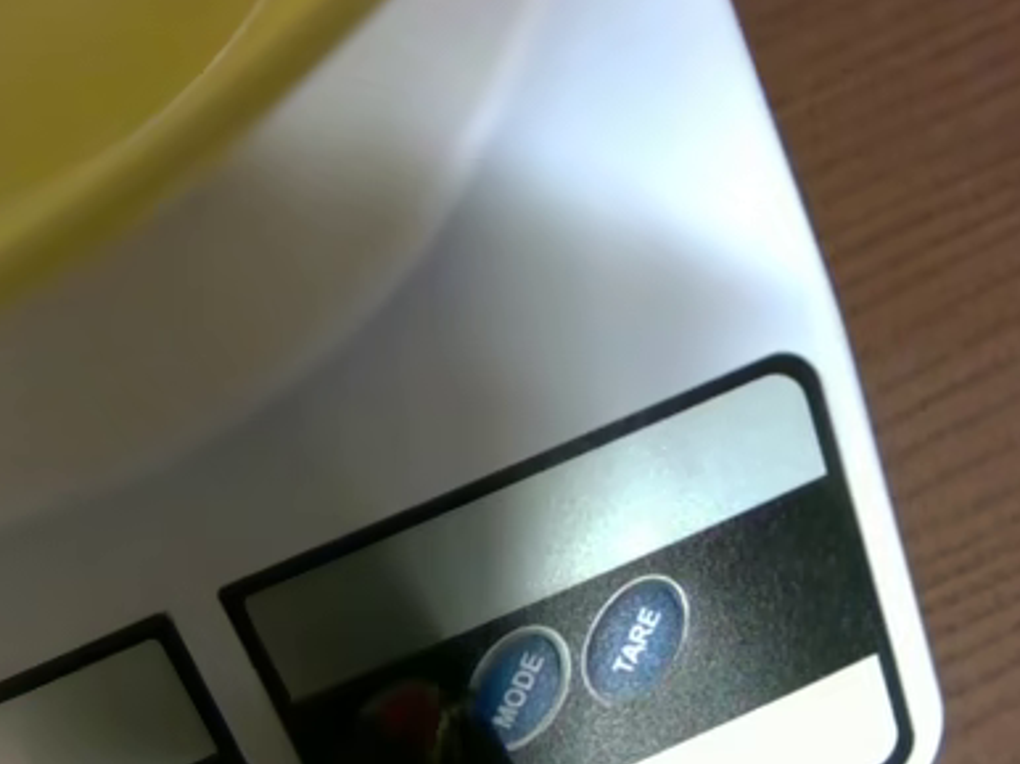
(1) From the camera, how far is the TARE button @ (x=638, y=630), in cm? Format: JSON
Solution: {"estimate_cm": 9.6}
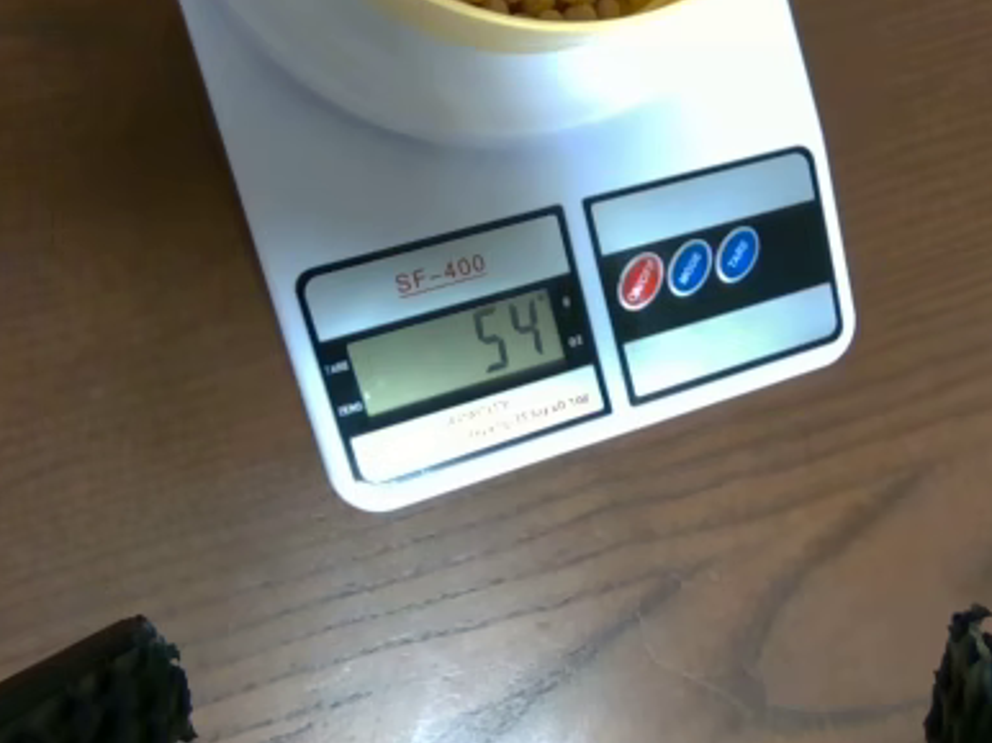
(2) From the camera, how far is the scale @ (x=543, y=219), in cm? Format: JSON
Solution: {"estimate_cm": 20.9}
